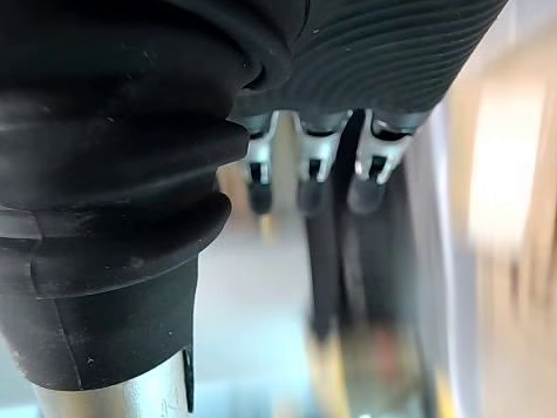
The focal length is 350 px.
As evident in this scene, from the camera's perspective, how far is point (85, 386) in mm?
70

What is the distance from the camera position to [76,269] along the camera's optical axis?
5.6 centimetres

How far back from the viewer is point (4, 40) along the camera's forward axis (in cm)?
4.1

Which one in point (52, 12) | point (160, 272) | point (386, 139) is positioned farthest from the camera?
point (386, 139)

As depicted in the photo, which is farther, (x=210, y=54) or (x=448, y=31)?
(x=448, y=31)

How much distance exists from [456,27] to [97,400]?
10.9cm

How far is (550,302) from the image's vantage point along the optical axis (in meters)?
0.244

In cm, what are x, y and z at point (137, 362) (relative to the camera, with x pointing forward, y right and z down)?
(7.4, -3.1, 3.4)

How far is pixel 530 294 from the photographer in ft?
0.862

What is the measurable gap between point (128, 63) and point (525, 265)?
11.86 inches

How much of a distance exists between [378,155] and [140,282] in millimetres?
114

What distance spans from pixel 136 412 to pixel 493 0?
0.371 feet

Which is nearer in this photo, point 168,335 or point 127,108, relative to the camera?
point 127,108

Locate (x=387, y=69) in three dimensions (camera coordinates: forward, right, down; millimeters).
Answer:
(90, 26, -33)

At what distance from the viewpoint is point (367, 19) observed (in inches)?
2.90

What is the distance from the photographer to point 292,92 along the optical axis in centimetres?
9.6

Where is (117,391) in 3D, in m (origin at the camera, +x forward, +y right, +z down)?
(0.073, -0.035, 0.040)

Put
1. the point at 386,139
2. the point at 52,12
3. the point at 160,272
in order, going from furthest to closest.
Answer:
1. the point at 386,139
2. the point at 160,272
3. the point at 52,12

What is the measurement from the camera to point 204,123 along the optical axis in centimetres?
6.4

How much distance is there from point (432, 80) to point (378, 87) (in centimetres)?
1.4

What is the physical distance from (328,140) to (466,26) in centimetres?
7.5

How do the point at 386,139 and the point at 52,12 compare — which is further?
the point at 386,139

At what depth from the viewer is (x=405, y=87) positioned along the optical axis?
99 mm
